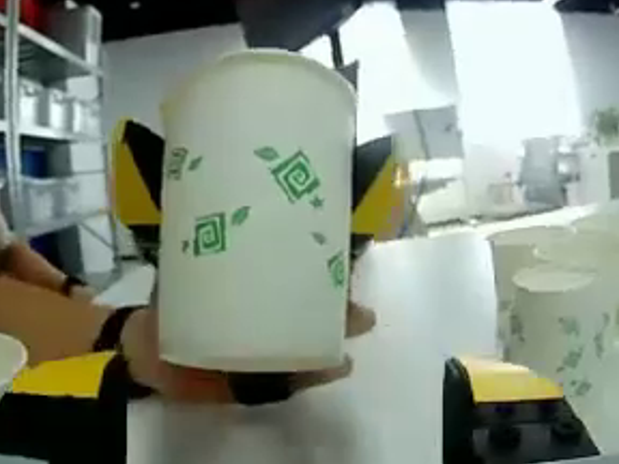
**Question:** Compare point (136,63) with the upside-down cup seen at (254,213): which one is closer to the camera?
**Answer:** The upside-down cup seen at (254,213).

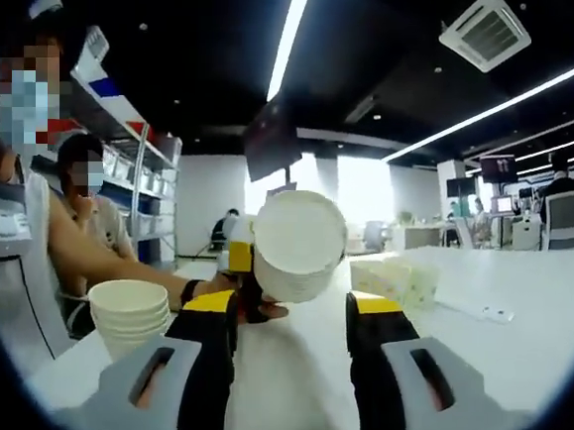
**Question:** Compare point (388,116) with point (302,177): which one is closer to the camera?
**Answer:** Point (388,116).

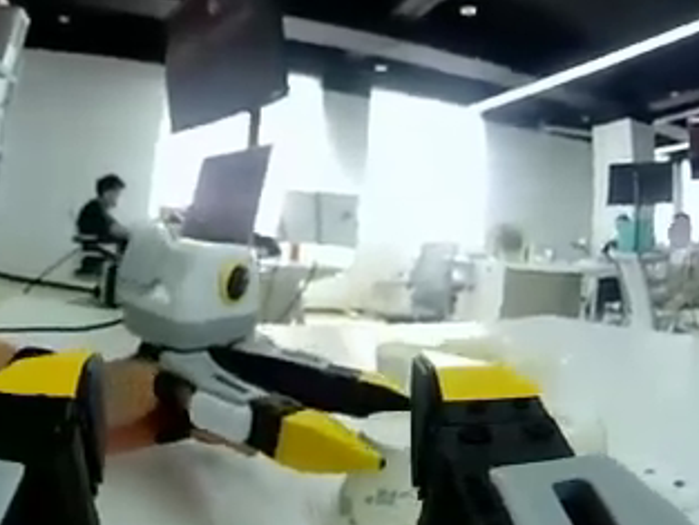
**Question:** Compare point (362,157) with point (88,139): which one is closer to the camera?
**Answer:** Point (88,139).

